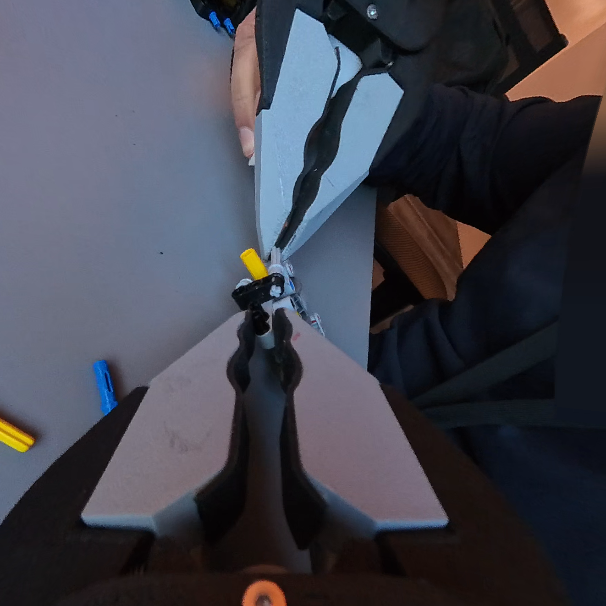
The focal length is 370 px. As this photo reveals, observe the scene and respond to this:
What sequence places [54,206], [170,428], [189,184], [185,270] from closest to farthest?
[170,428], [54,206], [185,270], [189,184]

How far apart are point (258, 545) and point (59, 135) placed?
0.614ft

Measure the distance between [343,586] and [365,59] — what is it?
0.718 ft

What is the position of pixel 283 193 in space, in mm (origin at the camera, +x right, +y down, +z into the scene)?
(-11, -49, 178)

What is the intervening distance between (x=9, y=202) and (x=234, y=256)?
0.339 ft

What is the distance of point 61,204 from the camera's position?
0.457ft

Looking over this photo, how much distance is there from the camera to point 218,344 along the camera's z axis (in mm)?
107

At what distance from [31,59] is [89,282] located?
0.103 metres

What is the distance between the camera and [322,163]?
0.626 ft

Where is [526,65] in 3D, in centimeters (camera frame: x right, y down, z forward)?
(66.5, -71.0, 130.7)

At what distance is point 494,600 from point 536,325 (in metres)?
0.243

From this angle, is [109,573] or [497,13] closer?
[109,573]

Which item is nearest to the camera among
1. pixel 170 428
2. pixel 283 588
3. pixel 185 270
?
pixel 283 588

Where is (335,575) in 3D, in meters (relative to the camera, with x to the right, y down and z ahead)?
(0.004, 0.040, 0.050)

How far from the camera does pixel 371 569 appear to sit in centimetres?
5.4

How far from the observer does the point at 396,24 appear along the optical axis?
0.621 ft

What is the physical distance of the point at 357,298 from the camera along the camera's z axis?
29.8 centimetres

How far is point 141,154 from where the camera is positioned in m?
0.184

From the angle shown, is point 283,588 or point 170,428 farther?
point 170,428

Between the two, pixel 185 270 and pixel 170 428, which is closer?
pixel 170 428

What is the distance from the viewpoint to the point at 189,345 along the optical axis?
0.156 metres

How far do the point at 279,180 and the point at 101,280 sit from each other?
90mm

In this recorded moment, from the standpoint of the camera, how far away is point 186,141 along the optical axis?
0.216 metres
